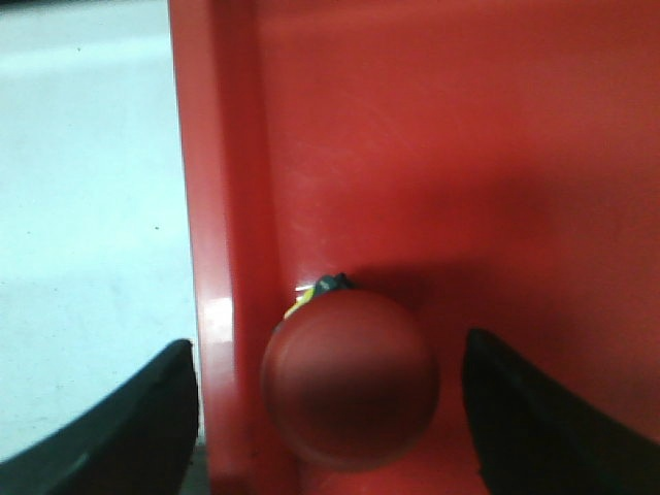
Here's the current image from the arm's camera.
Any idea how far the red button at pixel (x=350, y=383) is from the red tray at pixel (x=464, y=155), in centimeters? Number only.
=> 10.6
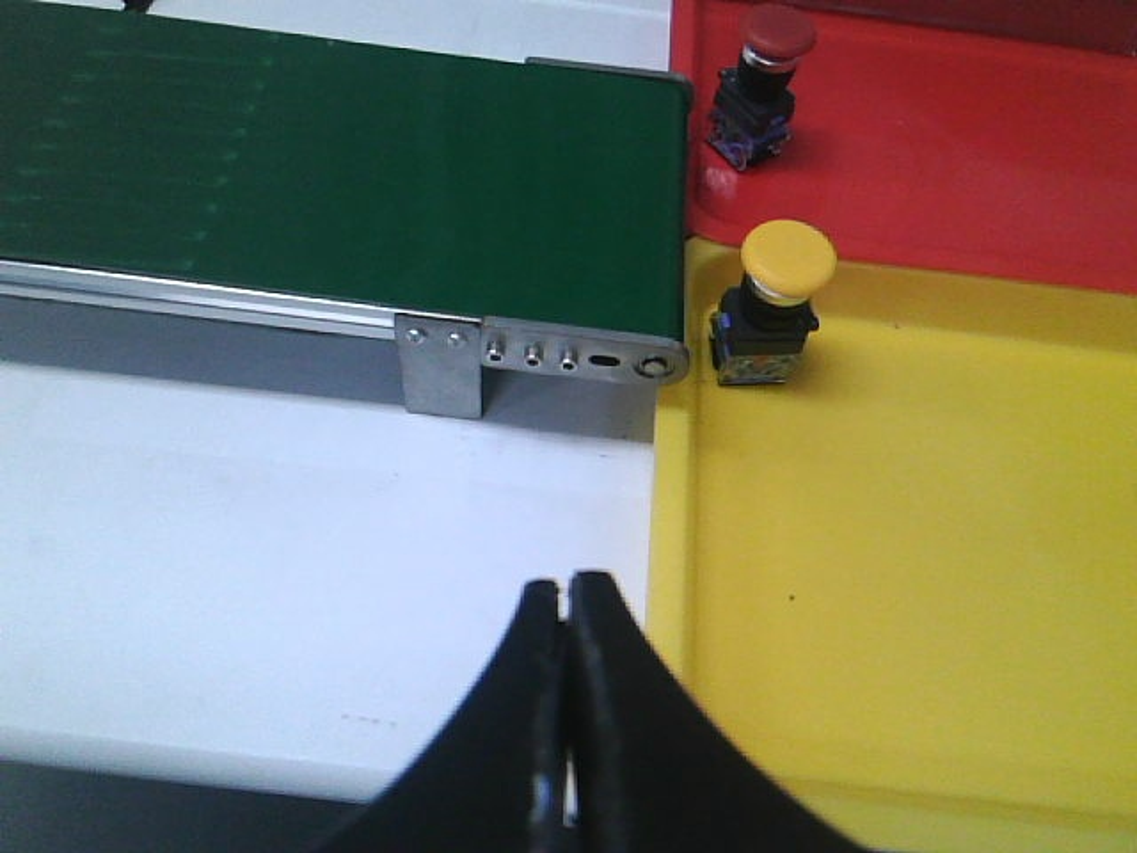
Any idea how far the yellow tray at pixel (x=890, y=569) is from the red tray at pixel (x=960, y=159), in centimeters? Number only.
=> 26.2
